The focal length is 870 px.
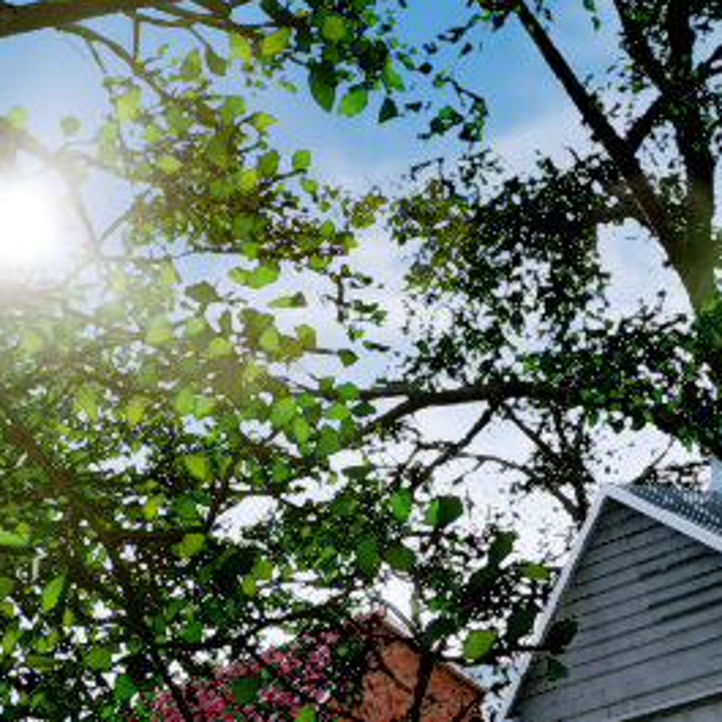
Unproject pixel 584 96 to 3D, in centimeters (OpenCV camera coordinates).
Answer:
(277, -328, 1014)

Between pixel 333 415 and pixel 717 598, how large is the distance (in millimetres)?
12363

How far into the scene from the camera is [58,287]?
4.38 m

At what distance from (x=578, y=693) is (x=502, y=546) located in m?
13.8

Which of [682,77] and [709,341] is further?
[682,77]

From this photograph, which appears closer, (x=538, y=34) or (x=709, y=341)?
(x=709, y=341)

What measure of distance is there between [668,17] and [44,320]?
329 inches

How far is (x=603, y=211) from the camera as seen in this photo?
12.3 m

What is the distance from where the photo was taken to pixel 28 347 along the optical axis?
402cm

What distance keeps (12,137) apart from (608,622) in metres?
12.2

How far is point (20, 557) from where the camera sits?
23.4 feet

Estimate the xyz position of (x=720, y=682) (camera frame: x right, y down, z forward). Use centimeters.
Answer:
(599, 522, 1435)

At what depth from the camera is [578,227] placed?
12.4m

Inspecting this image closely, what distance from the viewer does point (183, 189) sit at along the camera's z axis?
1520cm

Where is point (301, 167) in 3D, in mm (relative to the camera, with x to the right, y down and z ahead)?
(-274, -989, 4400)

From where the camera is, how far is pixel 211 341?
379cm

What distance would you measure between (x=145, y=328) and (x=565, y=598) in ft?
45.3

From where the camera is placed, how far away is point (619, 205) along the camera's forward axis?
1286cm

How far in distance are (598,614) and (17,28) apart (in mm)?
14730

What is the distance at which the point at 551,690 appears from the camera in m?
16.2

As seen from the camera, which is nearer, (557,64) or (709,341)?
(709,341)
